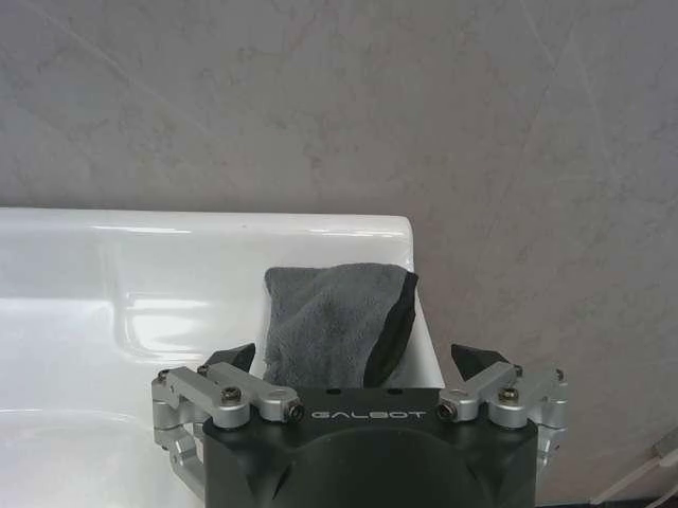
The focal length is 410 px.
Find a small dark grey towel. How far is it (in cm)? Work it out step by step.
Position in the image: (342, 320)
Edges: (270, 324), (411, 326)
Size in the image = √((411 − 270)² + (326 − 324)²) = 141 px
Physical size ≈ 8.3 cm
Depth = focal length × physical size ÷ size in the image = 410 × 8.3 ÷ 141 = 24.1 cm
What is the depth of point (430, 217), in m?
0.33
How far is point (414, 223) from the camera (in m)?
0.33
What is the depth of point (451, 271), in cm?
37.5
